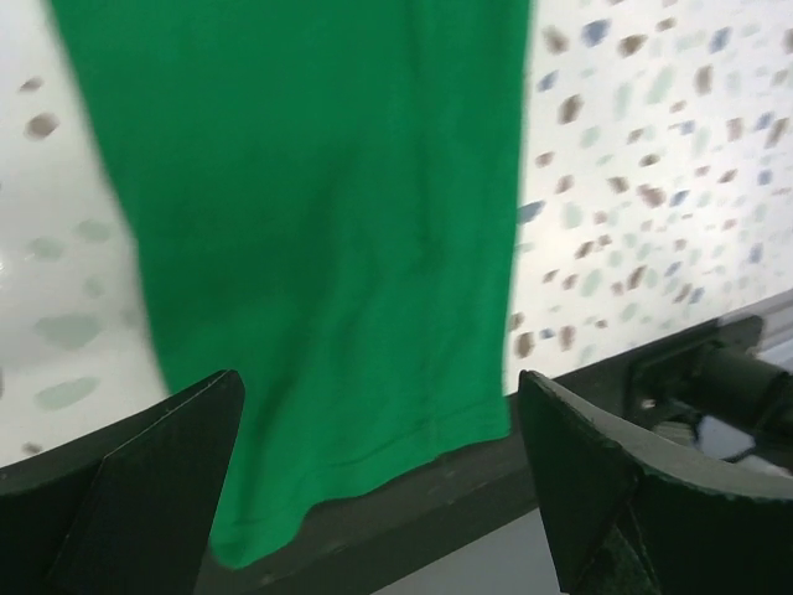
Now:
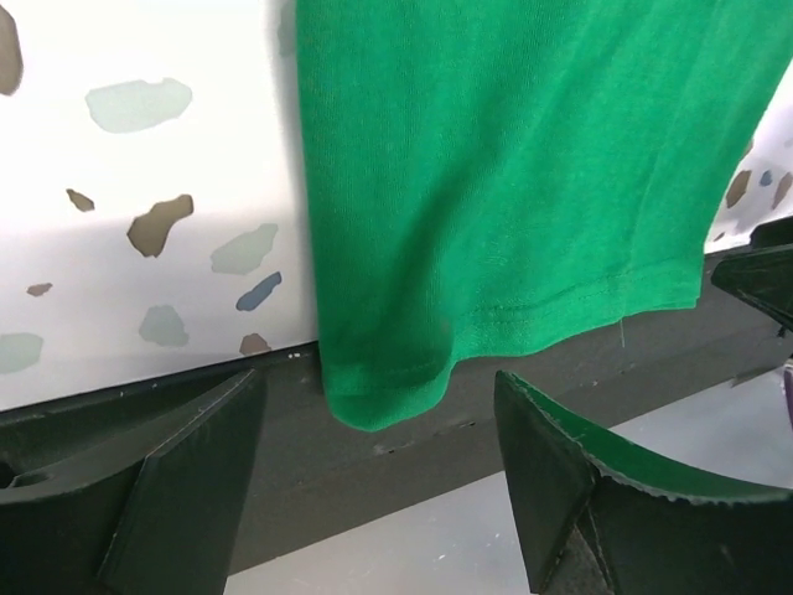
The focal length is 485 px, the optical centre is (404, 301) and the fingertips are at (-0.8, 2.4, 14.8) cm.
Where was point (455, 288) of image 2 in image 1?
[297, 455]
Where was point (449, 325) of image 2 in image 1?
[298, 481]
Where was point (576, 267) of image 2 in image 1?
[389, 427]
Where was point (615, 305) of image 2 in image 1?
[428, 449]
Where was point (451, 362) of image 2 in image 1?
[304, 507]
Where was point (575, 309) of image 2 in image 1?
[395, 456]
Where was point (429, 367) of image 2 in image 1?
[286, 513]
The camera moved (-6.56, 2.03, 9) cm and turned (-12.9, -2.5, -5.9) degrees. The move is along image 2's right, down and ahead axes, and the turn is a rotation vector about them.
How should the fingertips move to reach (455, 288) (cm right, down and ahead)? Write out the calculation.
In image 1: (297, 455)
Lens distortion: small
With the camera's turn undone = (297, 455) rotated by (12.9, 2.5, 5.9) degrees = (314, 330)
Disparity in x = 314 − 455 = -141 px
Pixels from centre = 314 − 404 = -90 px
Depth = (focal length × move right − pixels from centre × move ahead) ÷ disparity = (485 × (-6.56) − (-90) × 9) ÷ (-141) = (-3181.6 − (-810)) ÷ (-141) = -2371.6 ÷ (-141) = 16.8 cm
Right of the camera = (x − centre x) × depth ÷ focal length = (455 − 404) × 16.8 ÷ 485 = 1.8 cm
Down from the camera = (y − centre y) × depth ÷ focal length = (288 − 301) × 16.8 ÷ 485 = -0.5 cm
Offset = (right, down, depth) − fingertips = (1.8, -0.5, 16.8) − (-0.8, 2.4, 14.8) = (2.6, -2.9, 2.0) cm
Between the fingers? no
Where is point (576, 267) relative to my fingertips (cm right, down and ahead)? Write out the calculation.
In image 1: (389, 427)
Lens distortion: small
With the camera's turn undone = (389, 427) rotated by (12.9, 2.5, 5.9) degrees = (403, 314)
Disparity in x = 403 − 576 = -173 px
Pixels from centre = 403 − 404 = -1 px
Depth = (focal length × move right − pixels from centre × move ahead) ÷ disparity = (485 × (-6.56) − (-1) × 9) ÷ (-173) = (-3181.6 − (-9)) ÷ (-173) = -3172.6 ÷ (-173) = 18.3 cm
Right of the camera = (x − centre x) × depth ÷ focal length = (576 − 404) × 18.3 ÷ 485 = 6.5 cm
Down from the camera = (y − centre y) × depth ÷ focal length = (267 − 301) × 18.3 ÷ 485 = -1.3 cm
Offset = (right, down, depth) − fingertips = (6.5, -1.3, 18.3) − (-0.8, 2.4, 14.8) = (7.3, -3.7, 3.5) cm
Between the fingers? no
